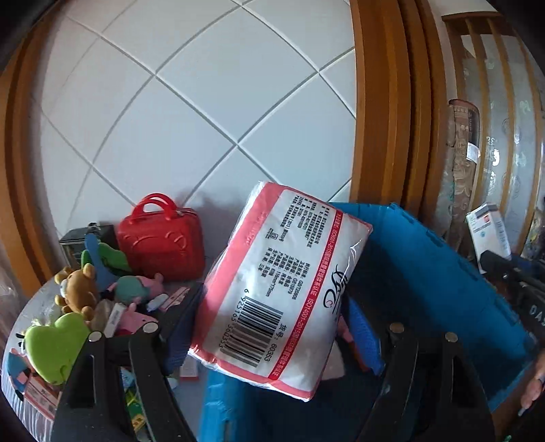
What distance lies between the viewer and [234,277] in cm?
9.7

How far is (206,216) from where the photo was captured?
75.5 centimetres

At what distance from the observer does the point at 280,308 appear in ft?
0.299

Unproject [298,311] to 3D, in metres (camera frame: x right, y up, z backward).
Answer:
(0.012, -0.037, -0.091)

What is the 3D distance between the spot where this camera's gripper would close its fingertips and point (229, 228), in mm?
686

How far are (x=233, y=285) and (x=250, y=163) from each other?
666 mm

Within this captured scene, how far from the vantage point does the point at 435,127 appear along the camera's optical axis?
2.010 ft

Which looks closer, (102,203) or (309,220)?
(309,220)

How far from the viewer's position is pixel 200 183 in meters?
0.698

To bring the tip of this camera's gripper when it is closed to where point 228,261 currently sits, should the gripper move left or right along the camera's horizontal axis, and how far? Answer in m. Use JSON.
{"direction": "left", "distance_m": 0.021}

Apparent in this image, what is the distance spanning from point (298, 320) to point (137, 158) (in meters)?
0.770

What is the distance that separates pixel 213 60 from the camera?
51.0cm

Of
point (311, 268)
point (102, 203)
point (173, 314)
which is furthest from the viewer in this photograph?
point (102, 203)

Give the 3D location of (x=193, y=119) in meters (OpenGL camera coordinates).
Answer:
(-0.263, 0.372, -0.596)

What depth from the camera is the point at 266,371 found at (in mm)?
80

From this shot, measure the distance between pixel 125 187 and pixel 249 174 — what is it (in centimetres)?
48.1

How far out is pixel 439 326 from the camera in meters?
0.286

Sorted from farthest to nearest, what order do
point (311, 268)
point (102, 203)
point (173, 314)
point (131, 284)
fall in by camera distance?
point (102, 203) > point (131, 284) > point (311, 268) > point (173, 314)

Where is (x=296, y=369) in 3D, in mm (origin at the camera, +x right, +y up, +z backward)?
(11, -64, -80)

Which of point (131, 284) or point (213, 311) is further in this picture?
point (131, 284)

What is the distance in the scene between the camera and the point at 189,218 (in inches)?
23.79

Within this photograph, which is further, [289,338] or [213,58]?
[213,58]

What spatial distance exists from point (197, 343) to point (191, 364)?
0.414m

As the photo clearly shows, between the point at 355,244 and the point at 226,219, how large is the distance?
703 mm

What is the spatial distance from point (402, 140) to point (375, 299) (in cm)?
56.9

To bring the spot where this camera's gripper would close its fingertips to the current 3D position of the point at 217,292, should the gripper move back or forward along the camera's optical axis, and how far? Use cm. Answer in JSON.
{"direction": "back", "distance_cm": 3.6}

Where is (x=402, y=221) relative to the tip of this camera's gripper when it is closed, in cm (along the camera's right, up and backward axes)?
(33.7, 5.7, -33.5)
